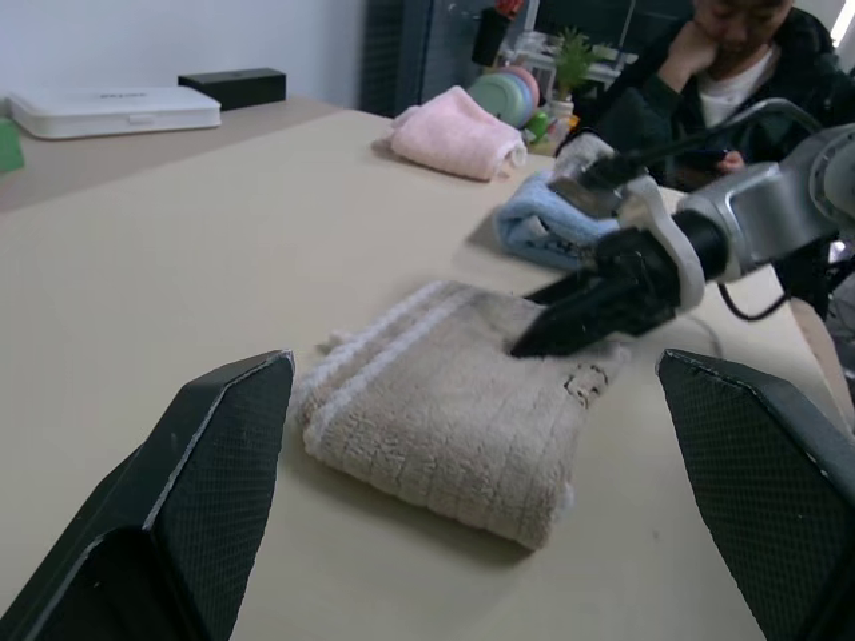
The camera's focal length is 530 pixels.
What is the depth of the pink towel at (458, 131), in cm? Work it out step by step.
True span ≈ 16.0 cm
Edges: (403, 113), (526, 154)
Span in pixels = sqrt((526 - 403)^2 + (154 - 113)^2) = 130 px
Distance = focal length * true span / span in pixels = 530 * 16.0 / 130 = 65.2 cm
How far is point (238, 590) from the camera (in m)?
0.073
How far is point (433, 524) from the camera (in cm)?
20.4
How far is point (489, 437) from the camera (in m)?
0.210
